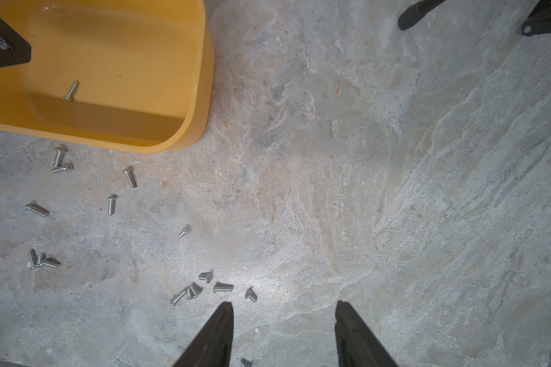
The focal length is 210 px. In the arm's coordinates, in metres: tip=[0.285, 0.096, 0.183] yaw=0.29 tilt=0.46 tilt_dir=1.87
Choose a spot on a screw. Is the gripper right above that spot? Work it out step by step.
Screw: pixel (44, 213)
Going straight down, the gripper lands at: (285, 233)
Offset right in the image ≈ -0.313 m
Offset up in the image ≈ 0.022 m
Image right, in the arm's axes = (cos(yaw), sin(yaw)) = (cos(0.29), sin(0.29)) = (0.958, 0.286)
Image up, in the arm's axes = (-sin(yaw), cos(yaw)) = (-0.286, 0.958)
Move = offset right * image right + offset up * image up = -0.313 * (0.958, 0.286) + 0.022 * (-0.286, 0.958) = (-0.306, -0.068) m
Target = tip + move = (0.285, 0.096) + (-0.306, -0.068) = (-0.021, 0.028) m
Length of the move = sqrt((-0.306)^2 + (-0.068)^2) = 0.313 m
Lined up (within 0.02 m)? 0.313 >= 0.02, so no
